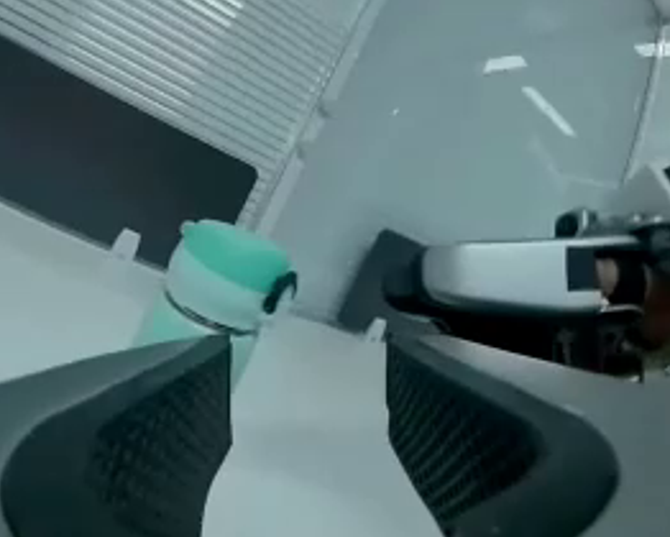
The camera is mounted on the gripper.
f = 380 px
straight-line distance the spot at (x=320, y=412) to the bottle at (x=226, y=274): 41 cm
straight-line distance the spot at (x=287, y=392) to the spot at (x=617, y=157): 149 cm
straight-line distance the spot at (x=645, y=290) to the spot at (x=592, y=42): 138 cm
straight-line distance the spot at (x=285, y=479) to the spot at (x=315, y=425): 12 cm
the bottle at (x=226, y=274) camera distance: 19 cm
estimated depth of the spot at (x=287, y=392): 56 cm
